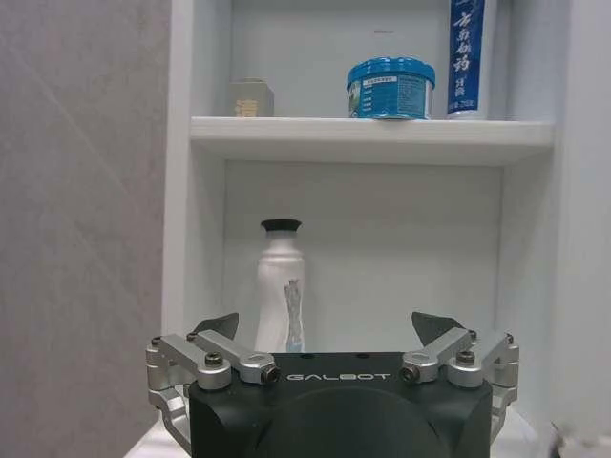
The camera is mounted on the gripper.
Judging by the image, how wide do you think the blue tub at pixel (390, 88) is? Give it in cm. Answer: Close to 4.3 cm.
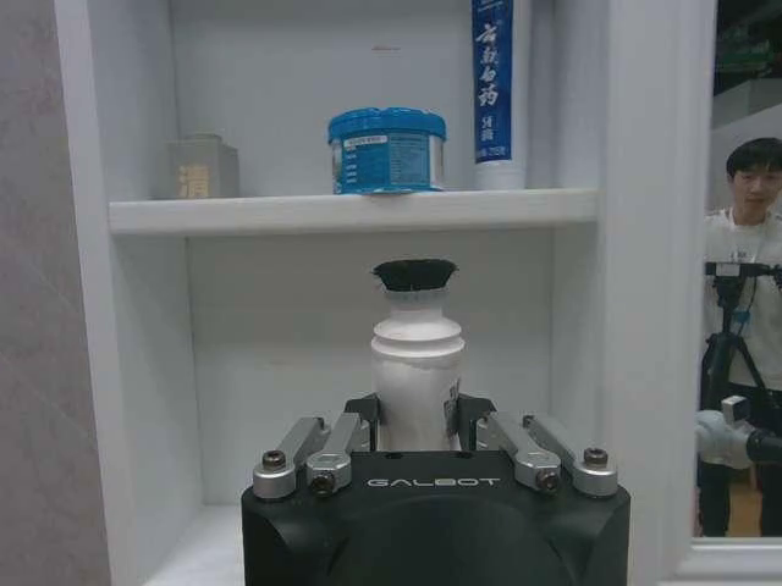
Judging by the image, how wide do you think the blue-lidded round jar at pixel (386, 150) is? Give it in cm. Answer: Close to 5.8 cm.
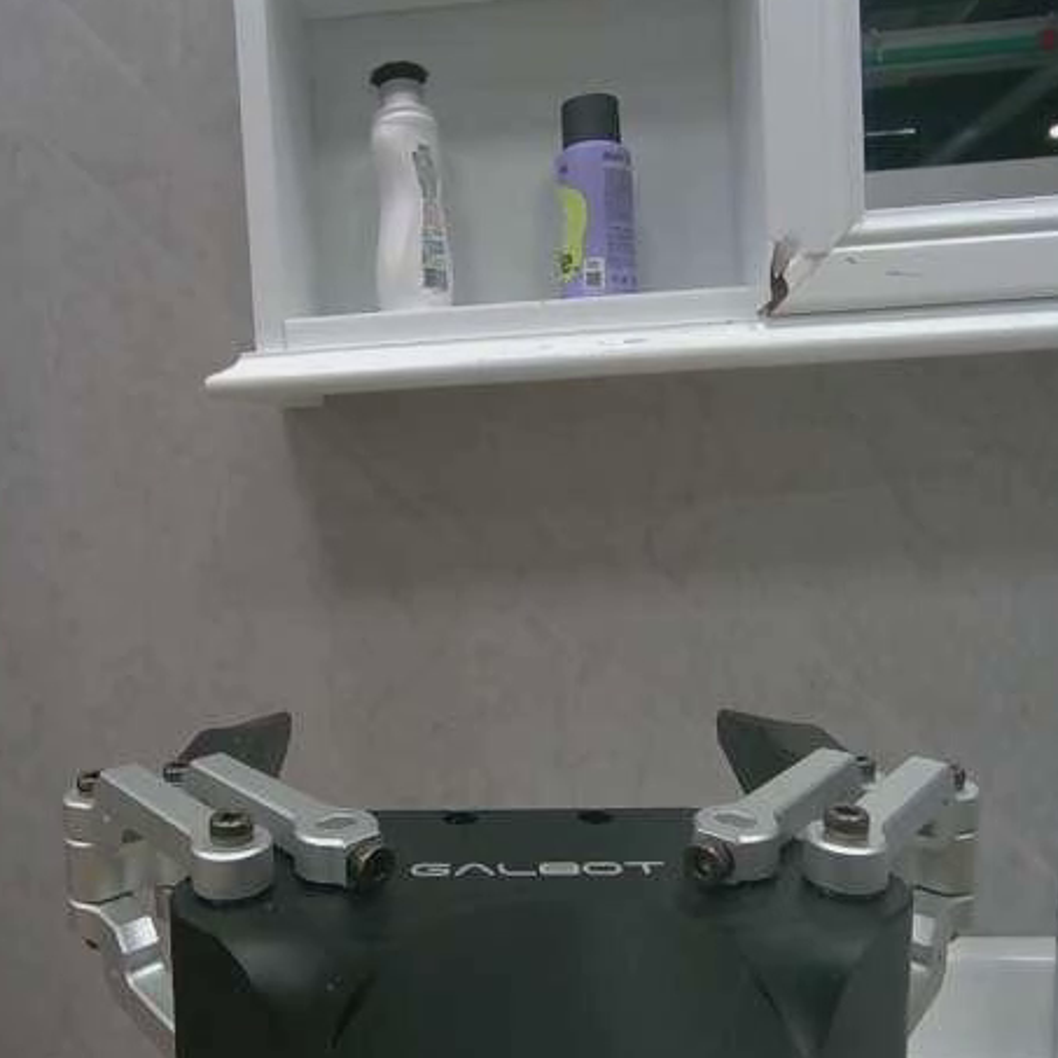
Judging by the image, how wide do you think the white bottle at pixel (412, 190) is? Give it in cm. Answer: Close to 2.8 cm.
